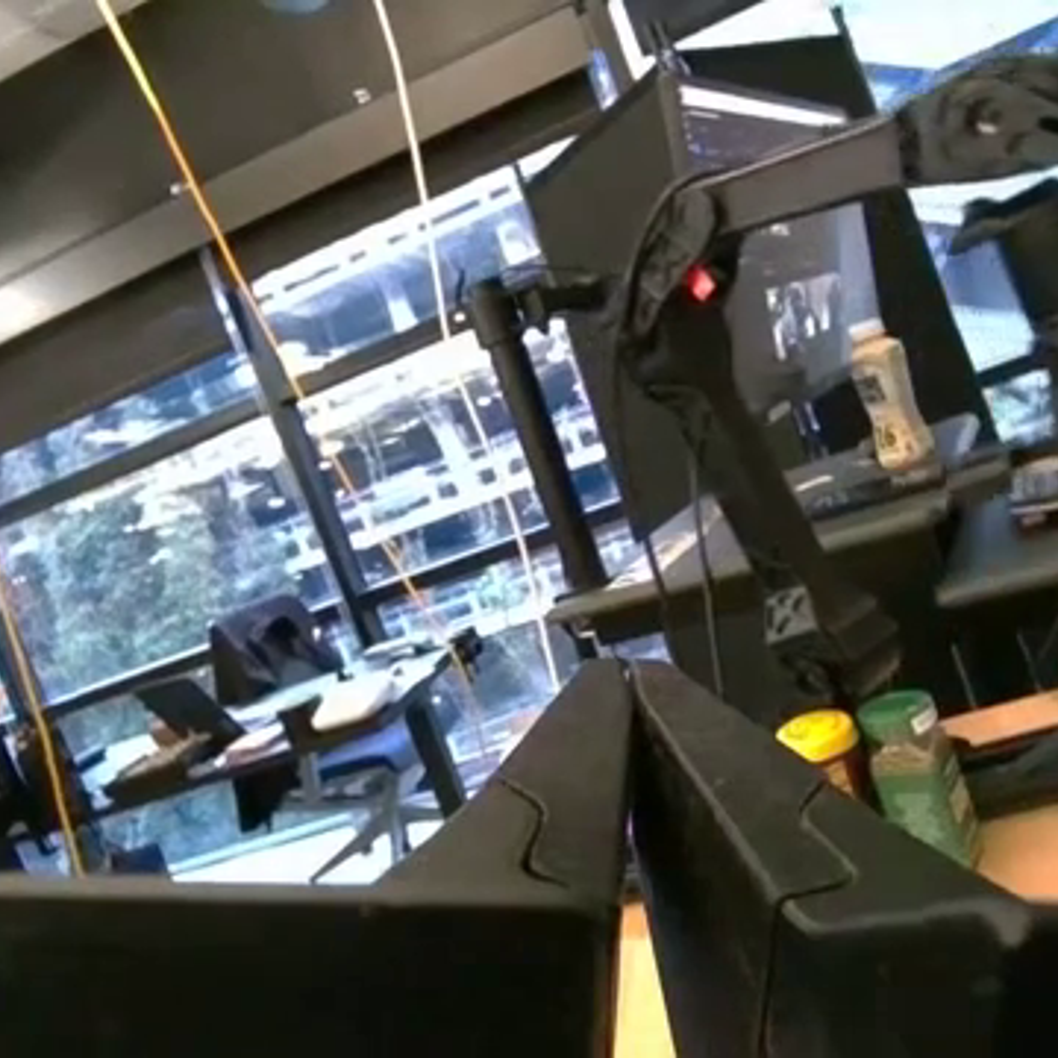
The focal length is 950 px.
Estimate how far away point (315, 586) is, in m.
3.570
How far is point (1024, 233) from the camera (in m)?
0.462
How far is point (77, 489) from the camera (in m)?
3.623
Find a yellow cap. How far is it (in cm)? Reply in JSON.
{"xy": [824, 733], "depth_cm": 59.1}
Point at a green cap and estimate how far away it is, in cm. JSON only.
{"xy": [894, 709], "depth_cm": 58.6}
